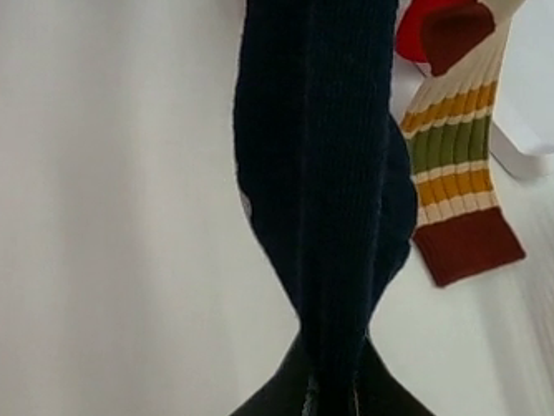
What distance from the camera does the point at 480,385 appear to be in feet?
1.126

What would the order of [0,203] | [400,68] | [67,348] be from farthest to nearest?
[400,68]
[0,203]
[67,348]

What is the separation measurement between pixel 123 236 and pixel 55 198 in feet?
0.131

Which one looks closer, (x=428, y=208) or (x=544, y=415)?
(x=544, y=415)

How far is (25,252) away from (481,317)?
24.9 cm

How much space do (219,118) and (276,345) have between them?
0.499ft

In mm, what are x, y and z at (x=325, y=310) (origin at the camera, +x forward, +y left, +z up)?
(95, -7, -15)

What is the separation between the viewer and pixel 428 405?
0.329 meters

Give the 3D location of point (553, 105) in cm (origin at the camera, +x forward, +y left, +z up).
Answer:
(51.1, -22.2, 8.3)

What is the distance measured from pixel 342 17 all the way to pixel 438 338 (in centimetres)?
30.1

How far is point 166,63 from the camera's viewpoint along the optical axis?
1.398 ft

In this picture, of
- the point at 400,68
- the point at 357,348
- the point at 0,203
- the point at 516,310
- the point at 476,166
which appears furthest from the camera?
the point at 400,68

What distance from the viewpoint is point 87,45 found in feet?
1.372

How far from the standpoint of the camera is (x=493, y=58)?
34.5 cm

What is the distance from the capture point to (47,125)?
1.232 feet

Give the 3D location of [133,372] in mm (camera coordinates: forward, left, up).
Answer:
(304, 66, -76)

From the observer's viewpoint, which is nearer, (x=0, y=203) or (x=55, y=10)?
(x=0, y=203)

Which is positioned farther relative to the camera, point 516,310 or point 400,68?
point 400,68

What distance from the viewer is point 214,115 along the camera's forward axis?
41.1cm

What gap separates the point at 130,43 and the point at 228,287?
18.0 centimetres

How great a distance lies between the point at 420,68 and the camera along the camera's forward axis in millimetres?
487

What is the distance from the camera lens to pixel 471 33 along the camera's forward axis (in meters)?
0.320

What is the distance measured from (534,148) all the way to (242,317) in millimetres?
245
